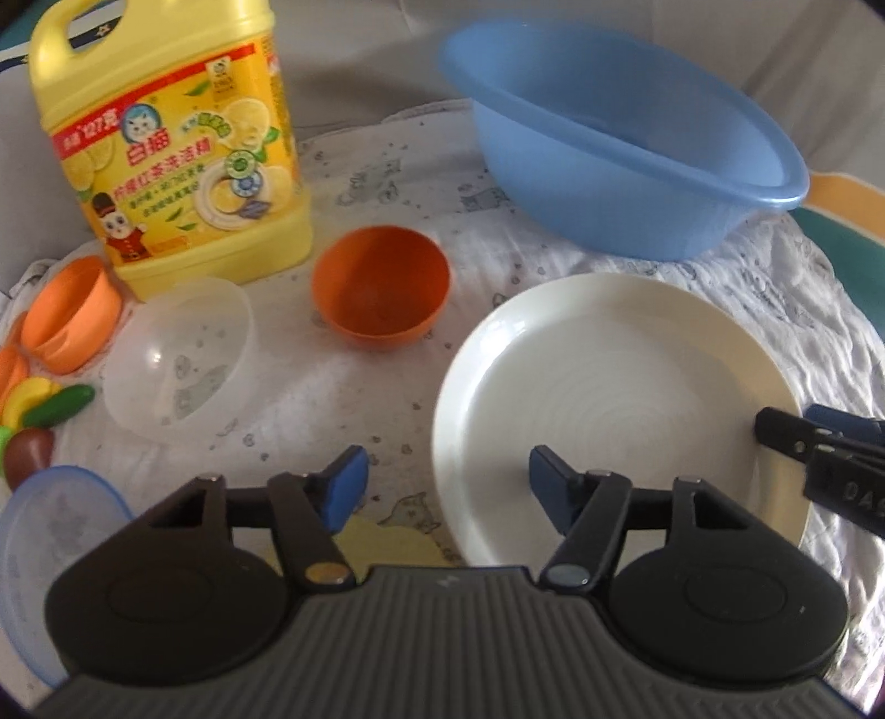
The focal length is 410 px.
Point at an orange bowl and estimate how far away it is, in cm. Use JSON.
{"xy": [380, 302], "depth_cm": 21.5}
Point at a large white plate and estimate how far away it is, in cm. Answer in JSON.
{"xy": [609, 399], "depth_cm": 18.9}
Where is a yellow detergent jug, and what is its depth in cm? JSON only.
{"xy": [166, 144], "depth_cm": 15.6}
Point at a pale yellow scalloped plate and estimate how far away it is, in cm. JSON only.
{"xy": [388, 545], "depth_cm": 14.9}
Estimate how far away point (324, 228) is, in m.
0.267
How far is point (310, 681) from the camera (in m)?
0.037
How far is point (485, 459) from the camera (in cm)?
17.4
